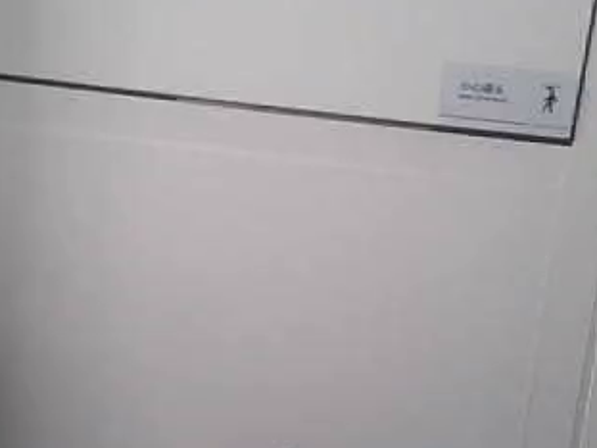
What is the true 3D distance from the surface at column 394, row 120 to the surface at column 501, row 250 in centimetres? -> approx. 19cm
Please tell me the depth of the surface at column 394, row 120 as seen from the camera. I need it in centimetres. -> approx. 109cm
Using depth, how far is the surface at column 179, row 339 from the surface at column 27, row 154 in centimetres? -> approx. 29cm
